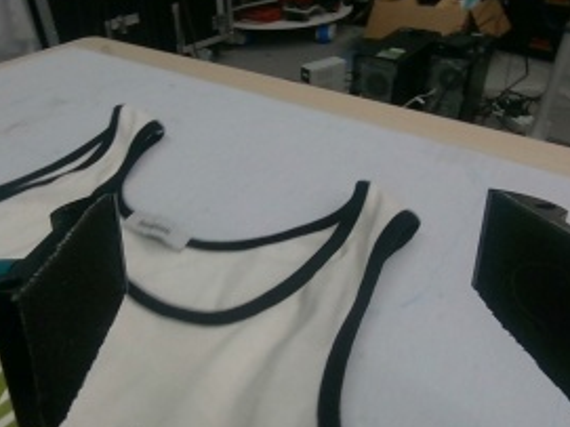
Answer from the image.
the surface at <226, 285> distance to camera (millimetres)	257
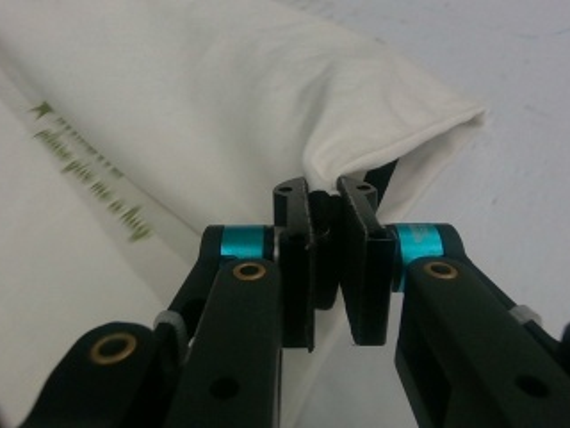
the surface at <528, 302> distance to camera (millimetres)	133
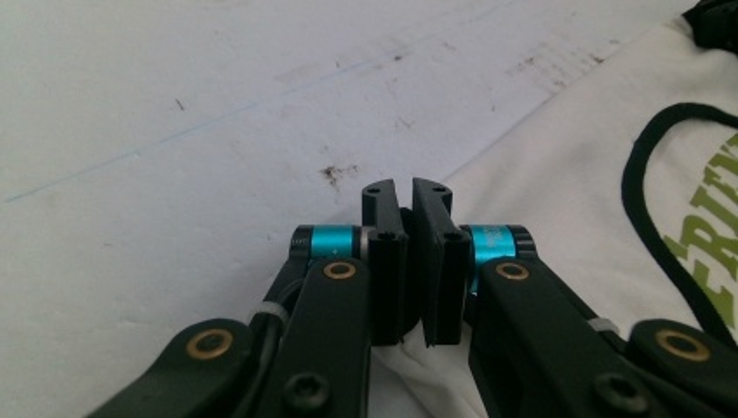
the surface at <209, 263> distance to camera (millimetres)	106
